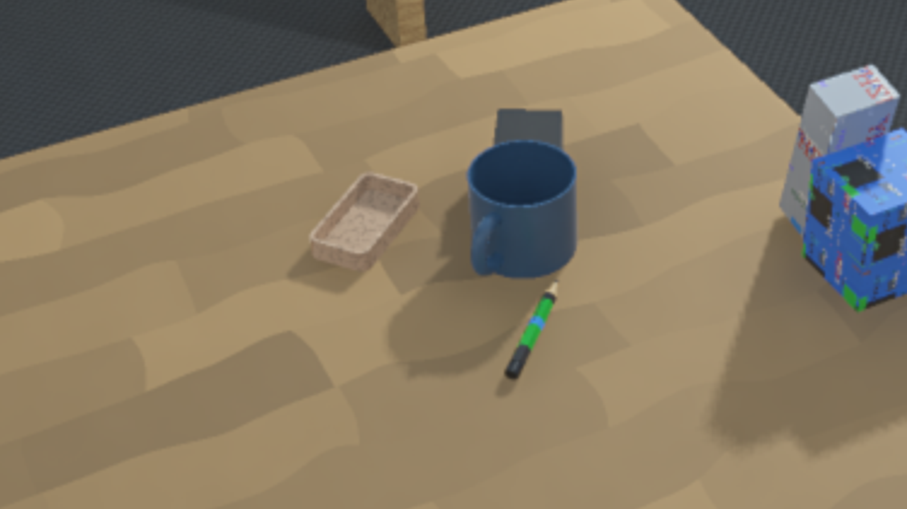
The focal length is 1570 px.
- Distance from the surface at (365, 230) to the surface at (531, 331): 0.16 meters
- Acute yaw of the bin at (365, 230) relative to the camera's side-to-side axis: 63 deg
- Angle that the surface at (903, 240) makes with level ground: 90 deg
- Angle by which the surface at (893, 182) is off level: 0 deg
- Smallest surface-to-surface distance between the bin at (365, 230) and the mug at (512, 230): 0.05 meters
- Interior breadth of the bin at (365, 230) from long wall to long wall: 0.04 meters
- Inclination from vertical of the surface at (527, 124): 90 deg
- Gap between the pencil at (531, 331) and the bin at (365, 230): 0.12 meters
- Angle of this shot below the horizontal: 41 deg
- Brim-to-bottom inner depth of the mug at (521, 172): 0.05 meters
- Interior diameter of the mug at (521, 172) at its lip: 0.07 meters
